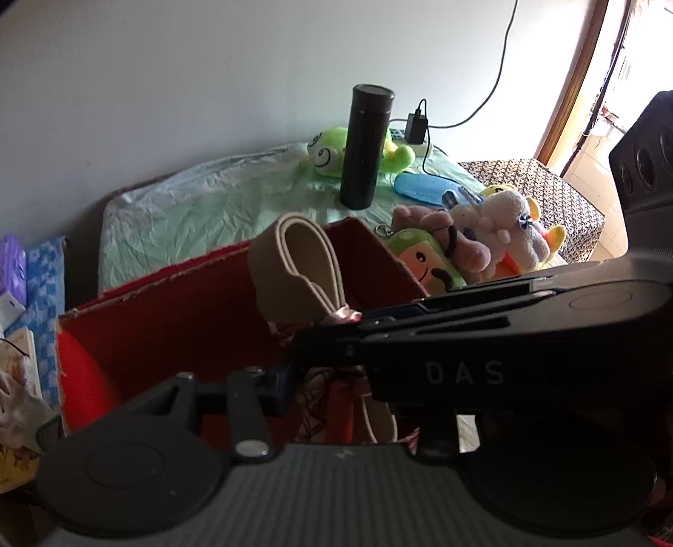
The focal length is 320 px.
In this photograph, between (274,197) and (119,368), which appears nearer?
(119,368)

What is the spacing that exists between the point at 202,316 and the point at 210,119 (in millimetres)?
448

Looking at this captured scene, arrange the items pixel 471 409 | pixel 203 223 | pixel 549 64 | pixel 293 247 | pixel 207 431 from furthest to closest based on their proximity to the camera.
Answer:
pixel 549 64 > pixel 203 223 > pixel 207 431 > pixel 293 247 > pixel 471 409

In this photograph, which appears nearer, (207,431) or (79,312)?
(79,312)

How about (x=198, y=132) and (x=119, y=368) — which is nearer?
(x=119, y=368)

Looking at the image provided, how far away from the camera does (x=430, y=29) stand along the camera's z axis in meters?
0.595

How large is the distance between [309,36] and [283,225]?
0.572 m

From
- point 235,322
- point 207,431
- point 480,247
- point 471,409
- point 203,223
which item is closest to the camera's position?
point 471,409

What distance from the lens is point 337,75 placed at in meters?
0.604

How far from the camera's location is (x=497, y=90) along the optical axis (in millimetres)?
849

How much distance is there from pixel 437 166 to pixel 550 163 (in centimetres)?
108.5

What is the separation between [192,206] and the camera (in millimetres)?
490

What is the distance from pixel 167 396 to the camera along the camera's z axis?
0.275 ft

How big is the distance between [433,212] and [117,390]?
46.7 centimetres

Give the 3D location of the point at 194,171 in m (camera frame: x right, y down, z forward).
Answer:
(-0.277, -0.198, 0.548)

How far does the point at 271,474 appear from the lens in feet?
0.172

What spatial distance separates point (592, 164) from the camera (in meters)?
1.713

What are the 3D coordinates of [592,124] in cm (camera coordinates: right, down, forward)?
(141.1, -83.9, 117.5)

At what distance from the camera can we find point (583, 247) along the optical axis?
1.017 m

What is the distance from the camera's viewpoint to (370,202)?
54.2cm

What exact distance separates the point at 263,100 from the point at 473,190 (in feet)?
1.608

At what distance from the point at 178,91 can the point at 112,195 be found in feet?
0.814

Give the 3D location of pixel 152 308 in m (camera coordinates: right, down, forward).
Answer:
(-0.158, 0.029, 0.238)
